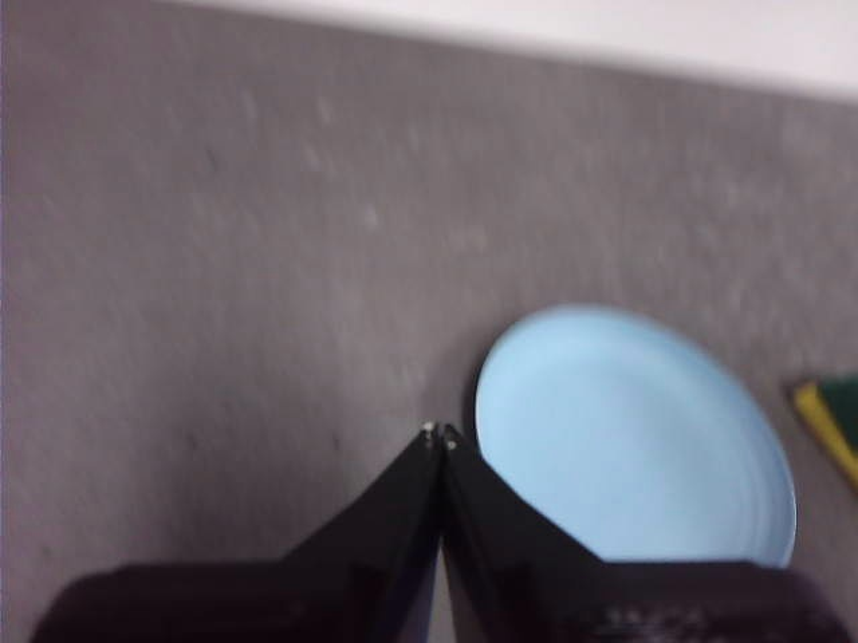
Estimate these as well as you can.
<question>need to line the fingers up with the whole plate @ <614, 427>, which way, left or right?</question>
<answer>The answer is right.</answer>
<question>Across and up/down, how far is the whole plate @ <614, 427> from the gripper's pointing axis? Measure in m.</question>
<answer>Go 0.113m right and 0.130m down.</answer>
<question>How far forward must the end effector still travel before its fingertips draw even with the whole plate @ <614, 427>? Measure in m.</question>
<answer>Around 0.229m to go.</answer>
